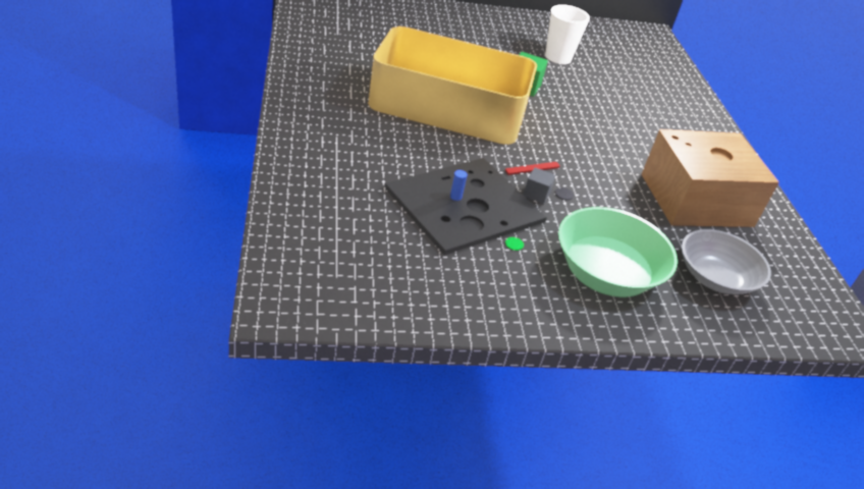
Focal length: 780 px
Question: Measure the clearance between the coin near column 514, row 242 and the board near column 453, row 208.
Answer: 0.7 cm.

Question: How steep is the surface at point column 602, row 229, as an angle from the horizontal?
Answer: 61°.

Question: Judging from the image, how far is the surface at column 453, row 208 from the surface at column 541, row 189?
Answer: 12.6 cm.

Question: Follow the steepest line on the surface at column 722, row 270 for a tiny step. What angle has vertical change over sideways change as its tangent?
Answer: 0°.

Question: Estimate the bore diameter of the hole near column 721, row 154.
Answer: 3.2 cm.

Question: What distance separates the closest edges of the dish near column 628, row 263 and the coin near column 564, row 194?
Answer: 6.8 cm.

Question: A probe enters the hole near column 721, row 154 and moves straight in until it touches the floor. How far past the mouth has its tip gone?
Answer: 0.7 cm.

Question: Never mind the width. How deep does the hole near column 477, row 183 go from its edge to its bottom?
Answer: 0.5 cm.

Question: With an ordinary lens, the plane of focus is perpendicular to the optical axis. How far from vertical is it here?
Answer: 40°.

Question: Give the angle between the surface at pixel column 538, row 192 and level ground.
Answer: 90°.

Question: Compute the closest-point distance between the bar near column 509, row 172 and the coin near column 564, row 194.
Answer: 4.4 cm.

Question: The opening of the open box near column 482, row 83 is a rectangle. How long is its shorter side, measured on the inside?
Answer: 12.6 cm.

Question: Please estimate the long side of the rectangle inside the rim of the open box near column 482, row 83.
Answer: 22.5 cm.

